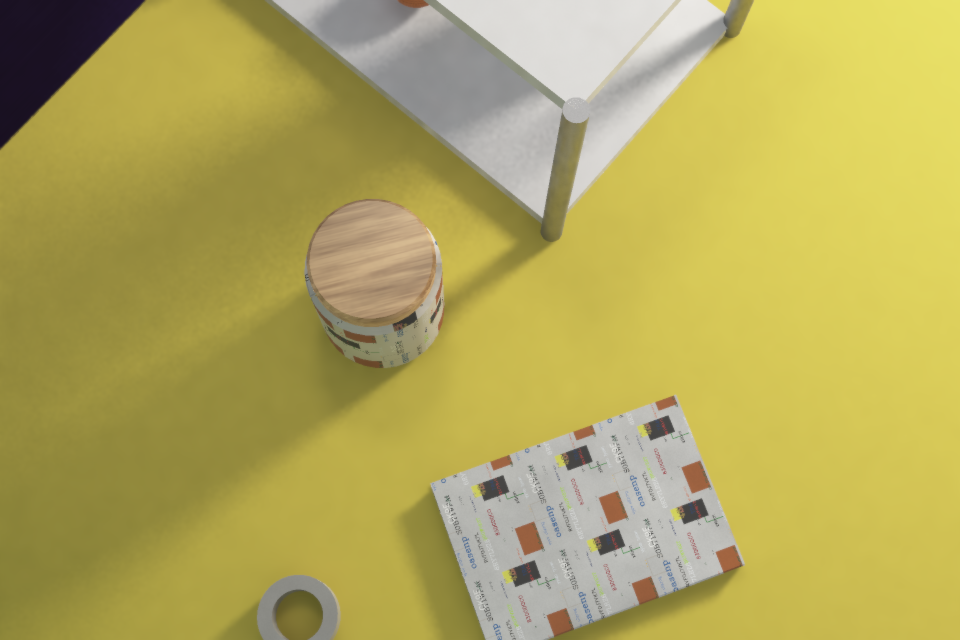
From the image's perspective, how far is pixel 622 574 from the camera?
0.83 metres

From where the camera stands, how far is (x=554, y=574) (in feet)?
2.72

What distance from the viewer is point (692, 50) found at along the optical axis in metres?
0.92

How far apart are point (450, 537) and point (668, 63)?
14.24 inches

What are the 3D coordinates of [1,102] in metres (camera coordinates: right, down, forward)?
(-0.557, -0.253, 1.525)

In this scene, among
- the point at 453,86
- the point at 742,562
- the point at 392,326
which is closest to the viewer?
the point at 392,326

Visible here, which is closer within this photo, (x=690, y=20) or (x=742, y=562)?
(x=742, y=562)

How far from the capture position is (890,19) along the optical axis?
94.1 cm

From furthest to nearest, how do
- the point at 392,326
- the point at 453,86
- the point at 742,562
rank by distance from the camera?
the point at 453,86 → the point at 742,562 → the point at 392,326

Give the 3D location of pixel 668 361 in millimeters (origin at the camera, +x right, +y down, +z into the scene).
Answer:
(126, 28, 877)

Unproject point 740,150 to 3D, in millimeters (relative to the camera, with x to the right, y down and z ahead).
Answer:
(182, -118, 915)

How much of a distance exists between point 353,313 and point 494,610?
0.699ft

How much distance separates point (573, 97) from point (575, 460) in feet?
0.84

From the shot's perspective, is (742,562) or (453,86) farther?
(453,86)

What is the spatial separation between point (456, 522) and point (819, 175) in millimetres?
348

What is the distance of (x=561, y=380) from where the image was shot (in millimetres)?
873

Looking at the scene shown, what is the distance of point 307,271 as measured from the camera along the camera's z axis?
78.6 cm

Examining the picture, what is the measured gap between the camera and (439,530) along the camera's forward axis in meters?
0.85

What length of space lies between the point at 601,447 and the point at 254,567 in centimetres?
23.6

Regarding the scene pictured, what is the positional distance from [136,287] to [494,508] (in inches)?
11.19

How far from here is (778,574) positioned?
2.768ft

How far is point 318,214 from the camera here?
90.0 centimetres

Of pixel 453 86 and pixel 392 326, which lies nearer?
pixel 392 326
